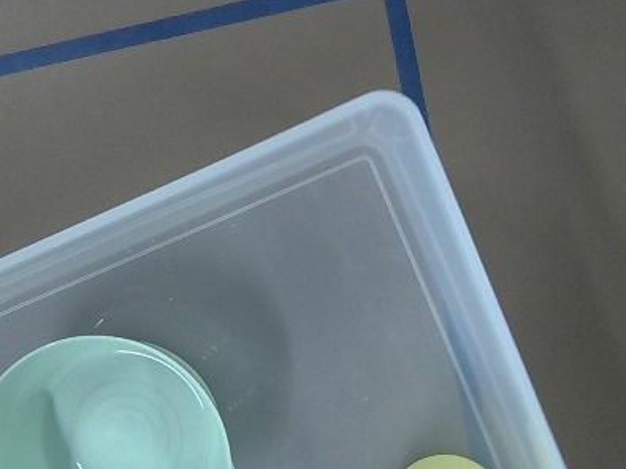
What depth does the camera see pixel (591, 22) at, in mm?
352 millimeters or so.
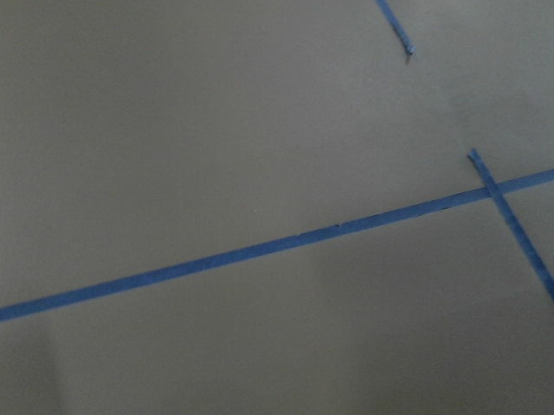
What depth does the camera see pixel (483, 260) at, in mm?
304 millimeters or so.
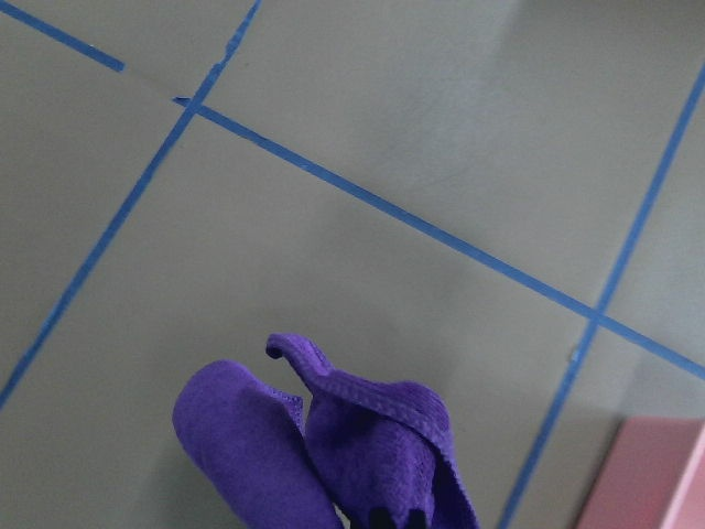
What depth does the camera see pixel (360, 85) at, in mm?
465 millimeters or so.
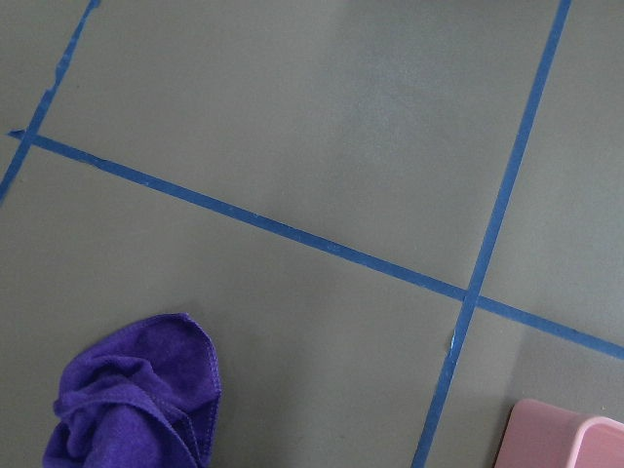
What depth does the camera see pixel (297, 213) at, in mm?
381 millimeters or so.
